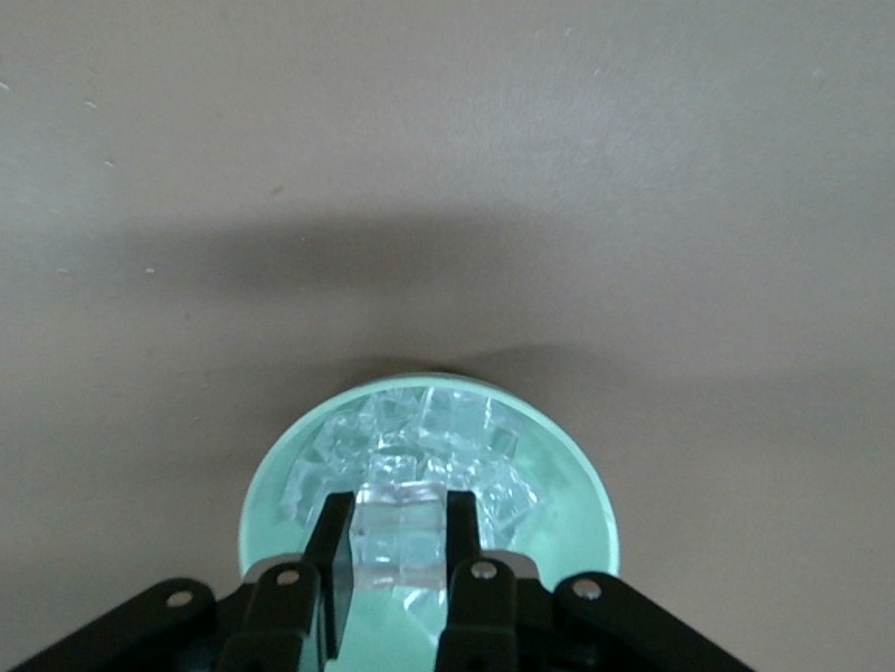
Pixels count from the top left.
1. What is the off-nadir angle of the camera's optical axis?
13°
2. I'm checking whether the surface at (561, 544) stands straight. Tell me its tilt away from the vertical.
47°
